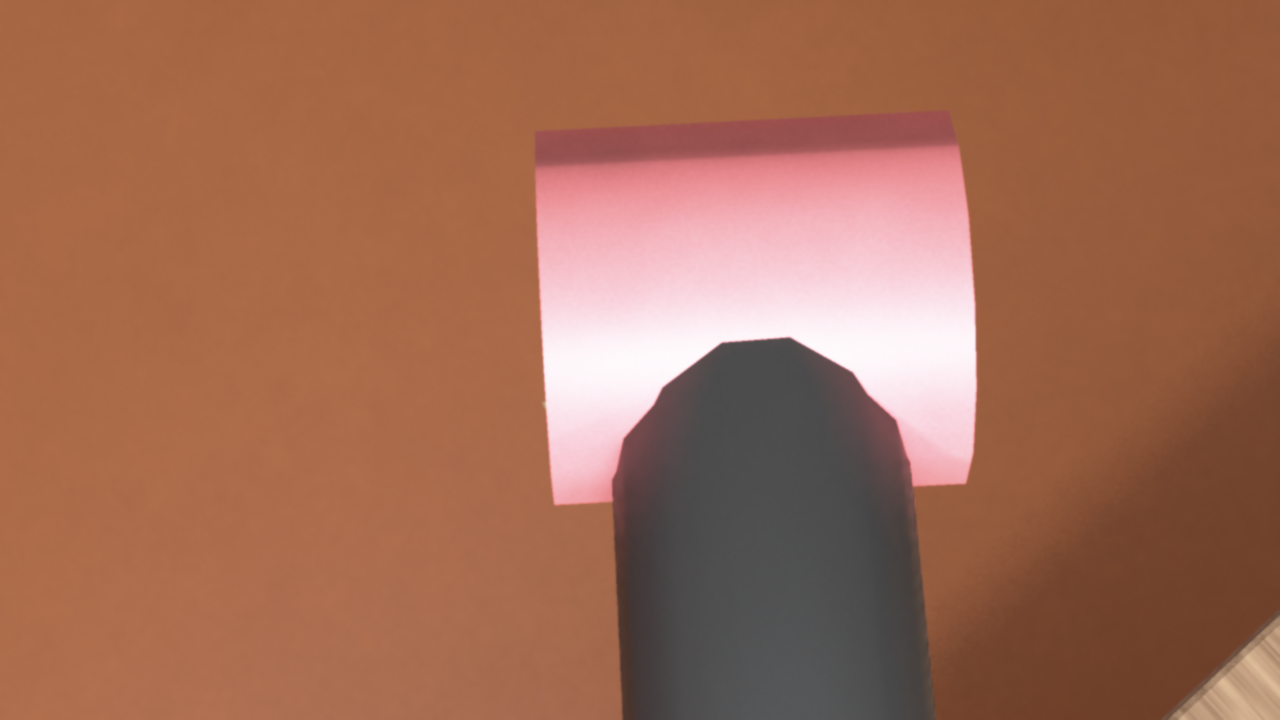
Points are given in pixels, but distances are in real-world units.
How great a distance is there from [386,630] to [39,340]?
0.881 ft

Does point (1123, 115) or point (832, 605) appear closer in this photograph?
point (832, 605)

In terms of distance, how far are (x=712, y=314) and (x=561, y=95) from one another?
1.32 meters

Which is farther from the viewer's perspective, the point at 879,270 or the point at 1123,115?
the point at 1123,115

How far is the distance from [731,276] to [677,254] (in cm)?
1.1

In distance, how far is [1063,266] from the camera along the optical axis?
6.239 feet

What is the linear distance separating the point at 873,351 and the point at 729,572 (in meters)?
0.06

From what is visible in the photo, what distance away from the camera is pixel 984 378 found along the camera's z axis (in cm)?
188.9

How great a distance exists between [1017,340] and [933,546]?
132 mm

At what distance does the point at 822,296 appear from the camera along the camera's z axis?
2.003 ft

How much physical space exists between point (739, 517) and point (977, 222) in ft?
4.37

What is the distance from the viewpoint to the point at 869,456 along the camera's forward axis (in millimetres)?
607

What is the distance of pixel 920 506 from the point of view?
1.88 metres

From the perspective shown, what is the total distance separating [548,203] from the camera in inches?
24.30

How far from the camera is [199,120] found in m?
1.92

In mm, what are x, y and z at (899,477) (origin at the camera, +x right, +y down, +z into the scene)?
(49, 22, 613)

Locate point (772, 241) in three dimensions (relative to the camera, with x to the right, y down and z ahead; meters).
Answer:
(0.025, -0.023, 0.612)

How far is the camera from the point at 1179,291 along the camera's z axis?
1899mm

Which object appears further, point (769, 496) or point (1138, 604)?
point (1138, 604)

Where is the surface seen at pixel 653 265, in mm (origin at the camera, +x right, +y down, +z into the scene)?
(3, -18, 612)

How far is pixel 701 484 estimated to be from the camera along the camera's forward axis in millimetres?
600
